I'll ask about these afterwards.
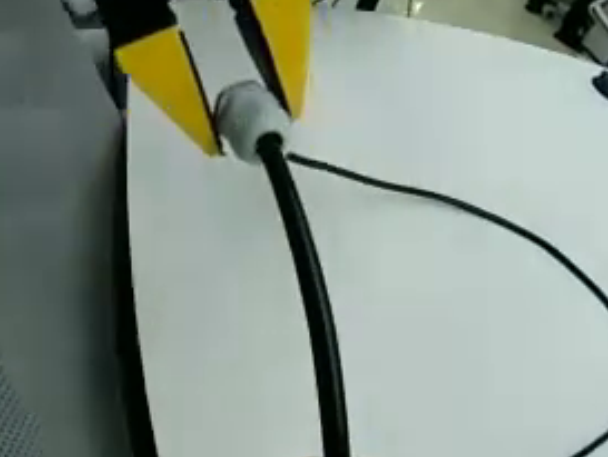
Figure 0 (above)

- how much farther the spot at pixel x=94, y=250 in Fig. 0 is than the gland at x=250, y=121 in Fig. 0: 166 millimeters
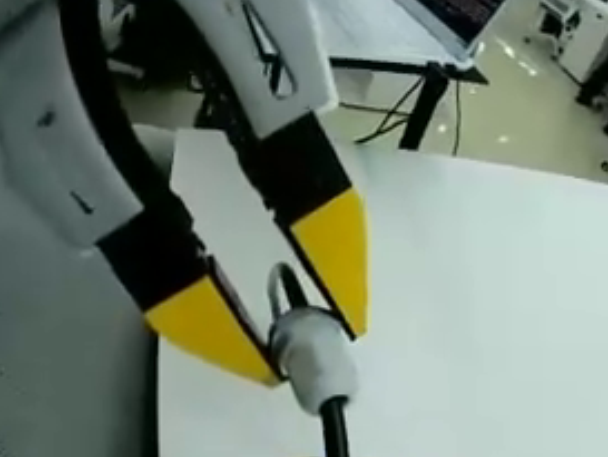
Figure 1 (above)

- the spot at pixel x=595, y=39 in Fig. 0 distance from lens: 2680 millimeters
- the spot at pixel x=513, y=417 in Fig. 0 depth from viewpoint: 289 millimeters
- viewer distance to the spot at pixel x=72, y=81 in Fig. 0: 305 millimeters
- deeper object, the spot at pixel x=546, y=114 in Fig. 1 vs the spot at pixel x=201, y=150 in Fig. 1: The spot at pixel x=546, y=114 in Fig. 1
